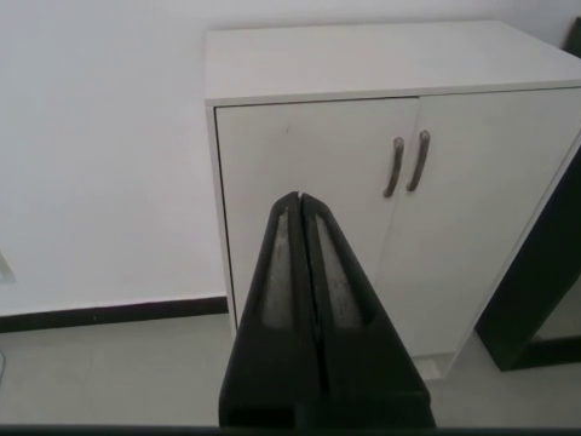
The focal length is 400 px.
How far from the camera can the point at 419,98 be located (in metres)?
0.551

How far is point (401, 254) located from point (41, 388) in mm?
1063

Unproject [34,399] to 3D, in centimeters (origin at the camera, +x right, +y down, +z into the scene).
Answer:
(-72.2, 51.1, 105.7)

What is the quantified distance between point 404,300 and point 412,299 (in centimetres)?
1.6

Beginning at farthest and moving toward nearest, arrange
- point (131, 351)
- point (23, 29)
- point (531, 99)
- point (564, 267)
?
1. point (131, 351)
2. point (564, 267)
3. point (23, 29)
4. point (531, 99)

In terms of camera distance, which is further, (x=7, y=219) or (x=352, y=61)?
(x=7, y=219)

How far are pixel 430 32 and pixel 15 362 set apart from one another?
1.388 meters

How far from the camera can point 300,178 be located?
59.6 cm

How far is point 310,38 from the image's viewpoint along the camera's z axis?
2.312 ft

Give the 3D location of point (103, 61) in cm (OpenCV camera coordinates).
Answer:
(-36.2, -30.3, 74.4)

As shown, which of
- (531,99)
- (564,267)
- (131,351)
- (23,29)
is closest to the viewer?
(531,99)

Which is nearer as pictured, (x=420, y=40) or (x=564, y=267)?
(x=420, y=40)

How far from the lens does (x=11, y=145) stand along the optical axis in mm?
818

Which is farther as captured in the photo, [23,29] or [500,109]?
[23,29]

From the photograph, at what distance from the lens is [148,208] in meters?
0.980

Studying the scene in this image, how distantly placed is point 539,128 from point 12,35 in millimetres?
908

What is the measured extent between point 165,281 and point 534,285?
99.6cm

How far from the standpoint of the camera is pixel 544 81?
1.864 feet

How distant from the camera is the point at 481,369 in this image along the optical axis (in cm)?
120.0

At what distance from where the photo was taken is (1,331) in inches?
46.41

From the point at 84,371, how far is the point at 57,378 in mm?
75

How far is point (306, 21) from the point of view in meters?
0.763

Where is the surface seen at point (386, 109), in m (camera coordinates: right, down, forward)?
(0.129, -0.147, 0.548)
